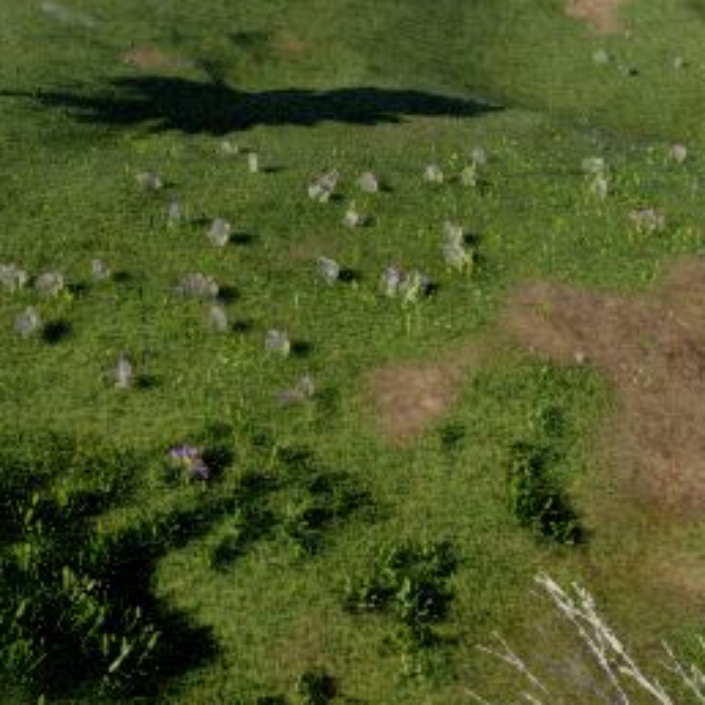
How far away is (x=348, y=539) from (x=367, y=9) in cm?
3158

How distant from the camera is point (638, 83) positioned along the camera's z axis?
4004cm

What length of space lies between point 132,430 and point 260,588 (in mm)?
3870

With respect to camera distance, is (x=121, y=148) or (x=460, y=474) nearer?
(x=460, y=474)

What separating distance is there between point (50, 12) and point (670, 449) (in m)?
28.3

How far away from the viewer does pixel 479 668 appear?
13301 millimetres

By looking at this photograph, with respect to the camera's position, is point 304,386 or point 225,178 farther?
point 225,178

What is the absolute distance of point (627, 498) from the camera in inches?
622

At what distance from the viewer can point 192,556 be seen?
14313 millimetres

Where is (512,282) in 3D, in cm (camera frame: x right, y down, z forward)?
(332, -165, 1984)

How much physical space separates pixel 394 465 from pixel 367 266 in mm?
6167

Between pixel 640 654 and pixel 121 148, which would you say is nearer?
pixel 640 654

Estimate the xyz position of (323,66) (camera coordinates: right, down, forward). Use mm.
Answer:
(-1198, -12027, 35626)

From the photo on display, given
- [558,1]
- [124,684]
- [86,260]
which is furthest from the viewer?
[558,1]

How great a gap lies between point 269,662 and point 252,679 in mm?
320

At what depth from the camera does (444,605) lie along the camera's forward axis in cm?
1431

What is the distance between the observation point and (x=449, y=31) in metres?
41.4

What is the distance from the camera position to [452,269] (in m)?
20.7

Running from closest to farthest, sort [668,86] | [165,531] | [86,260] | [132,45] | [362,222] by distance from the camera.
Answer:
1. [165,531]
2. [86,260]
3. [362,222]
4. [132,45]
5. [668,86]

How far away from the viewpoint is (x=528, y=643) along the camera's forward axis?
540 inches

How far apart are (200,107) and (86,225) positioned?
1028 centimetres

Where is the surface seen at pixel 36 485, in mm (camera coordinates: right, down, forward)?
(-5468, 2233, 15083)

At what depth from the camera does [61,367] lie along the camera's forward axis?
17.0m
